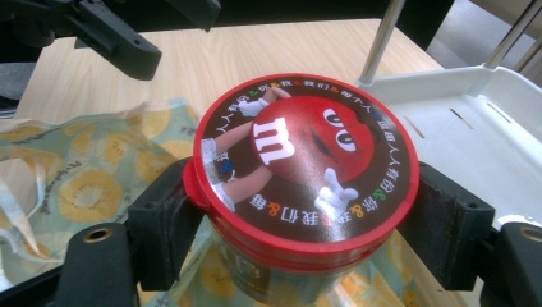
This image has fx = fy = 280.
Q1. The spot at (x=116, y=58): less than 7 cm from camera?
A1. no

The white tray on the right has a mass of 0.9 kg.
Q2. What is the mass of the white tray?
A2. The white tray has a mass of 0.9 kg.

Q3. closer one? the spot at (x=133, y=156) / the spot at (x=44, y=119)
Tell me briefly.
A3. I'd say the spot at (x=133, y=156).

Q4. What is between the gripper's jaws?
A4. a round M&M's container

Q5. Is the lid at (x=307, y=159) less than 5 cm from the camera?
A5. no

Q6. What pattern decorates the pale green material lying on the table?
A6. It is printed with yellow fruit slices.

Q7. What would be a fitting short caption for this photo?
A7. Gripper around a red-lidded candy tub

